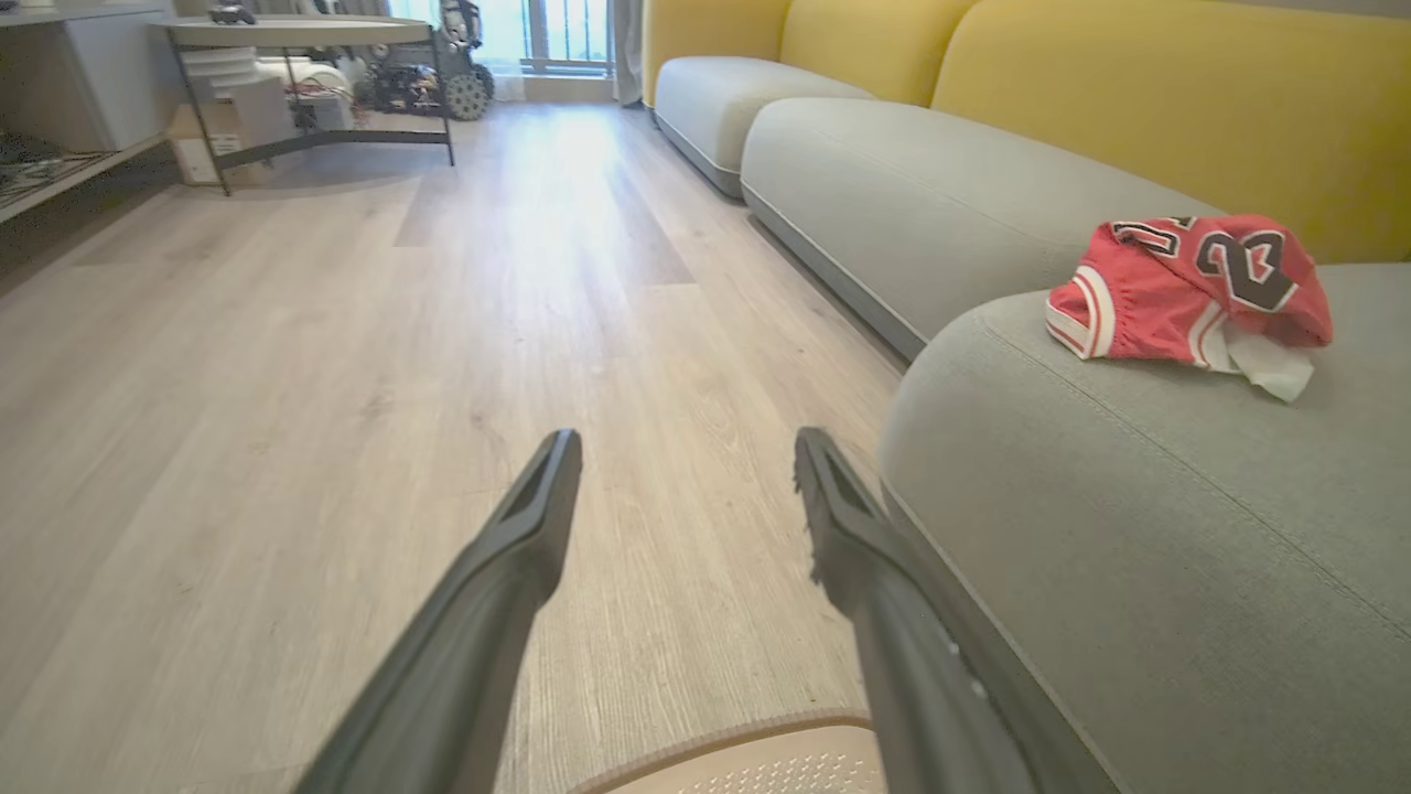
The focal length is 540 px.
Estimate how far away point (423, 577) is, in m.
0.63
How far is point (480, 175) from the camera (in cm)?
194.0
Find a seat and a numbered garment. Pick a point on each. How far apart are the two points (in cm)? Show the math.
Seat: at (712, 89), depth ≈ 185.8 cm
Numbered garment: at (1193, 290), depth ≈ 39.7 cm
Difference in the image plane ≈ 99.5 cm
Depth difference = 185.8 − 39.7 = 146.1 cm
Total distance = √(difference in the image plane² + depth difference²) = √(99.5² + 146.1²) = 176.8 cm
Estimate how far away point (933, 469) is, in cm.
55.5
